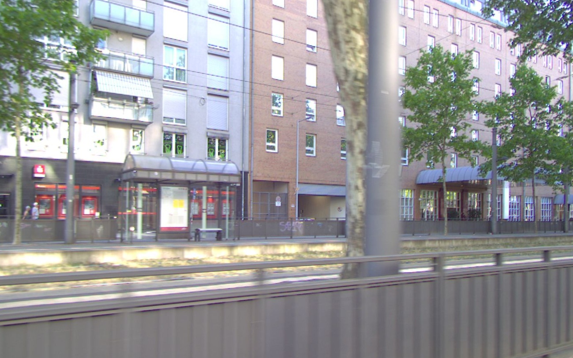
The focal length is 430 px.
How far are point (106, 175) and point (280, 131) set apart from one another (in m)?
14.0

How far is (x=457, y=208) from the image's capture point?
159 feet

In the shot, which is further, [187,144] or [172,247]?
[187,144]

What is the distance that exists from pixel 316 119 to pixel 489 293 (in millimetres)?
33919

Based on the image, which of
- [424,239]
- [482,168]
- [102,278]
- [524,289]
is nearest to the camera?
[524,289]

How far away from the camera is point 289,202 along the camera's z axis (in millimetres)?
34787

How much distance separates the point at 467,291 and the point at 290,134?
32.3 meters

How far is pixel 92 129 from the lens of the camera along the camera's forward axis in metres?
28.2

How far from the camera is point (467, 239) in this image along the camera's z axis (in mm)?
22778

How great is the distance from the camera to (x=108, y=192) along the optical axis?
26.3 m

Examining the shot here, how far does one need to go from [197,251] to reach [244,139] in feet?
62.9

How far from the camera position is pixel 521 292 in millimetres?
3619

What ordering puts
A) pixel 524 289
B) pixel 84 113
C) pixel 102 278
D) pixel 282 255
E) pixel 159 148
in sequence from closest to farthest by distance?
pixel 524 289, pixel 102 278, pixel 282 255, pixel 84 113, pixel 159 148

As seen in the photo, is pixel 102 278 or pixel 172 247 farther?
pixel 172 247

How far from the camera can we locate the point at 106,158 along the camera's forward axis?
2632cm

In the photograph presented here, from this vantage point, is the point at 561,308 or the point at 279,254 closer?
the point at 561,308

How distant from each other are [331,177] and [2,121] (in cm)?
2737

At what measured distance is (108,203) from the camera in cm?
2620

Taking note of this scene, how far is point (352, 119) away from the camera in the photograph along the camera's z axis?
20.8 ft

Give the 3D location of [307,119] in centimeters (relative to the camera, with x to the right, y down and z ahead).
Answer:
(168, -467, 3630)

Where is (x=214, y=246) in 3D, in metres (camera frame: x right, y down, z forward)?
(-2.45, 2.17, 14.39)

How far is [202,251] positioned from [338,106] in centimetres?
903

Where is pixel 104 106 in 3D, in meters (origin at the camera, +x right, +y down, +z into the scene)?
(-10.90, -4.17, 25.40)
